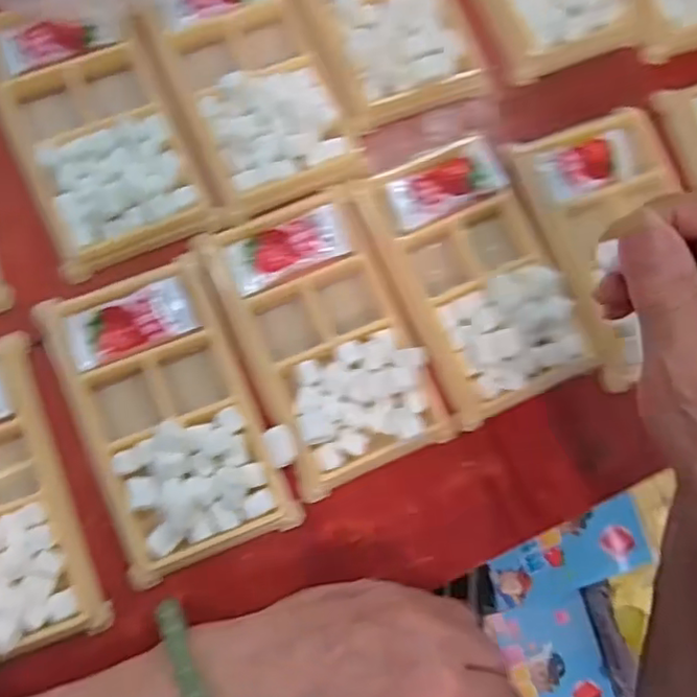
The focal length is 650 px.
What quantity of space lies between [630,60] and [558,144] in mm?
79

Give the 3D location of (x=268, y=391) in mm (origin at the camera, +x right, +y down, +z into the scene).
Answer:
(-39, 21, 303)

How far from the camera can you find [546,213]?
1.160 ft

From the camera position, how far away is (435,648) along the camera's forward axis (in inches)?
9.69

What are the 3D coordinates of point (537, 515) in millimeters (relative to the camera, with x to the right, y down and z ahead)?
(92, 85, 332)

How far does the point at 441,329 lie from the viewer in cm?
32.7

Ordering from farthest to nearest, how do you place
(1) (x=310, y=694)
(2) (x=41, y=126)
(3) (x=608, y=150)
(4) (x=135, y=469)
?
(3) (x=608, y=150)
(2) (x=41, y=126)
(4) (x=135, y=469)
(1) (x=310, y=694)

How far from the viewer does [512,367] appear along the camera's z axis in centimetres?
32.8

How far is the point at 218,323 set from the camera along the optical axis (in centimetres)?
30.8

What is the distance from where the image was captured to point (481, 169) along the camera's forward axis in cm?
34.5

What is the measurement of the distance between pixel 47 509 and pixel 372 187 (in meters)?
0.218

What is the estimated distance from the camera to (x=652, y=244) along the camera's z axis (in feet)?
0.795

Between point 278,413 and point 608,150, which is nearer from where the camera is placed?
point 278,413

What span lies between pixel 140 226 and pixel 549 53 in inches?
9.31

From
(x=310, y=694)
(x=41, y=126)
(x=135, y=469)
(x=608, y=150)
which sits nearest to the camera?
(x=310, y=694)

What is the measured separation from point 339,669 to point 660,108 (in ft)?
1.121

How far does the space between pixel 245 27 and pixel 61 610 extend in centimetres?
29.3

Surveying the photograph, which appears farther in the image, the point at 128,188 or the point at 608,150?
the point at 608,150

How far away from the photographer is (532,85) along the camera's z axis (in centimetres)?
38.2

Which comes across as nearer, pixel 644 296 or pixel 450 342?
pixel 644 296

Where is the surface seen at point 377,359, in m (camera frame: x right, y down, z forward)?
(0.012, 0.007, 0.314)

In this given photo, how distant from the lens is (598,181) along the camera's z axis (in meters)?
0.367

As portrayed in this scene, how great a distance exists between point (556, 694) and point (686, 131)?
0.610 m
